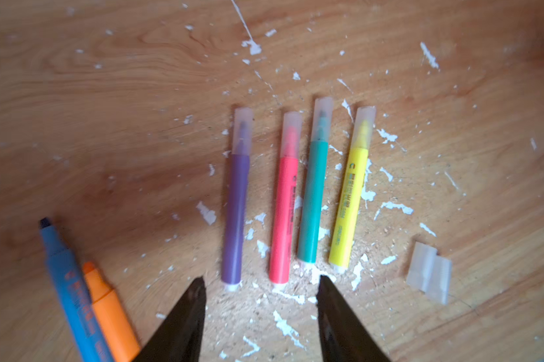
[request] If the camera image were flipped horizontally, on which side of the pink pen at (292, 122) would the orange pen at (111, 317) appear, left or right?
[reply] right
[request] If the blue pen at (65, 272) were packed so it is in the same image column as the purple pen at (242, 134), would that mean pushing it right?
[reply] yes
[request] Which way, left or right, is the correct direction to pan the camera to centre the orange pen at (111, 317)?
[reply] left
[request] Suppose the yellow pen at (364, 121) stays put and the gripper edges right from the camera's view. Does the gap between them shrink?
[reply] yes
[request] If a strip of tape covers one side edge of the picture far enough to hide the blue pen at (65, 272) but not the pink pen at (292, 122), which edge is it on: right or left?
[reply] left
